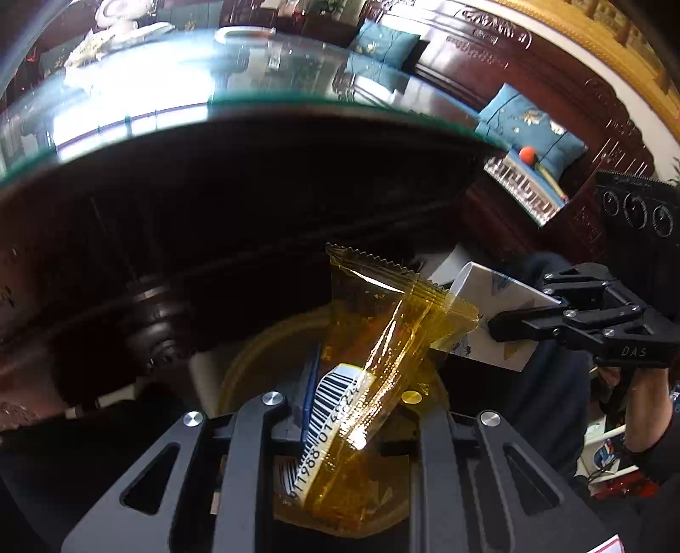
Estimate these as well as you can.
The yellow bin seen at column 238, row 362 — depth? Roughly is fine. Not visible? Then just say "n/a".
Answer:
26 cm
